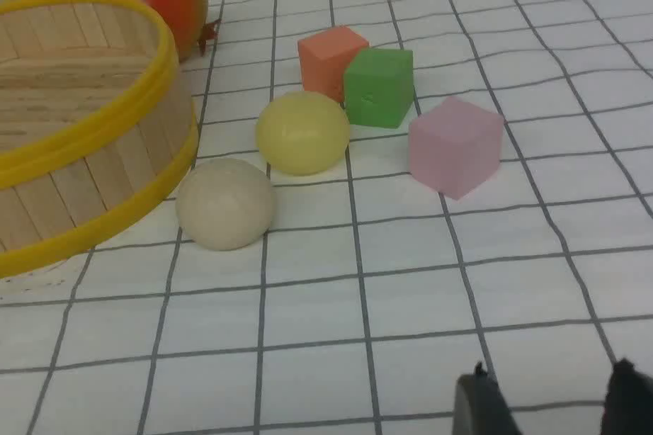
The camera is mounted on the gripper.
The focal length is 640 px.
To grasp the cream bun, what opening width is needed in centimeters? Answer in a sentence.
The physical width of the cream bun comes out to 5.2 cm.
